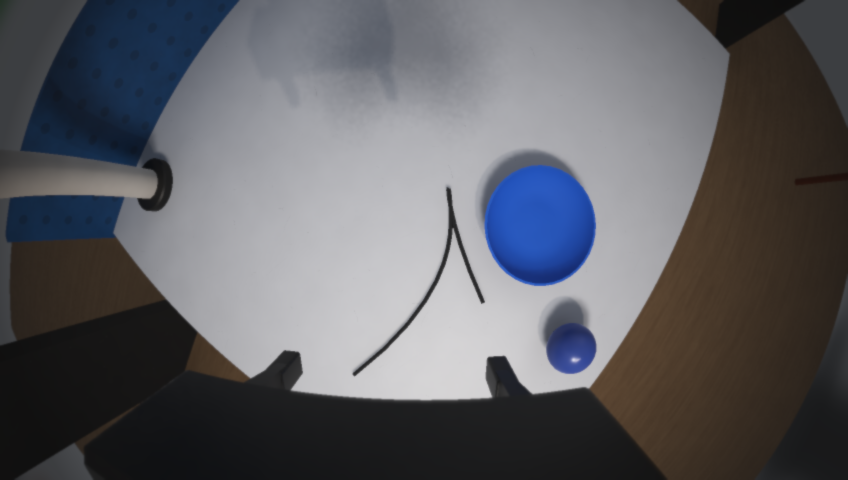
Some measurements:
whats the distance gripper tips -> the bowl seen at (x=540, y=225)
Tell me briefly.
Roughly 30.3 centimetres.
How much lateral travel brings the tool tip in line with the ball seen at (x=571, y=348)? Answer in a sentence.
It's 18.8 centimetres to the right.
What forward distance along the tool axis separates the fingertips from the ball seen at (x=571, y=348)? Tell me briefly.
About 18.2 centimetres, forward only.
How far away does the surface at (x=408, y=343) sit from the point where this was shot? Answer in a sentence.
The camera is 39.5 centimetres from the surface at (x=408, y=343).
